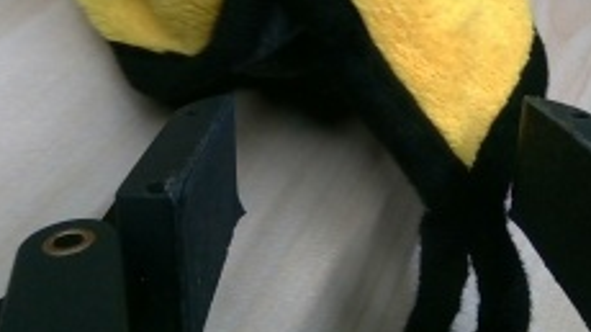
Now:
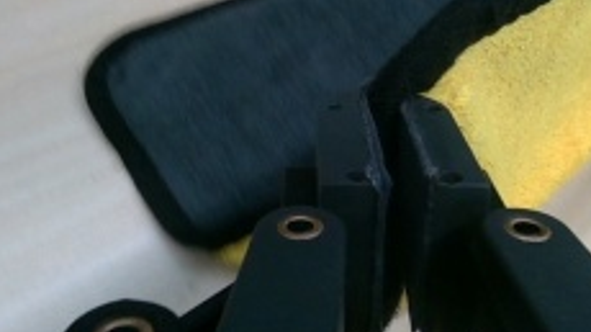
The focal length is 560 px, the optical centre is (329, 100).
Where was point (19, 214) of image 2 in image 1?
out of view
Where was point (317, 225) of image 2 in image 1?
on the gripper
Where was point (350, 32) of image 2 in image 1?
out of view
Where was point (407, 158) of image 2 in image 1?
on the gripper
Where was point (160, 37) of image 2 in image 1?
out of view
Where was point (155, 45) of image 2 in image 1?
out of view
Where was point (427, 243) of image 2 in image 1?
on the gripper
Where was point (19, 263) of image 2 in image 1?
out of view
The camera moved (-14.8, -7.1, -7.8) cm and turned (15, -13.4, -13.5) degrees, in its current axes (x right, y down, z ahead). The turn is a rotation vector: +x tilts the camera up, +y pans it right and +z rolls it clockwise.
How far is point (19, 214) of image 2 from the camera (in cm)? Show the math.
In image 1: out of view, so can't triangulate
Depth ≈ 20.0 cm
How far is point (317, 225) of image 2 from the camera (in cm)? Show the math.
In image 1: it moves with the camera, so can't triangulate
Depth ≈ 7.2 cm
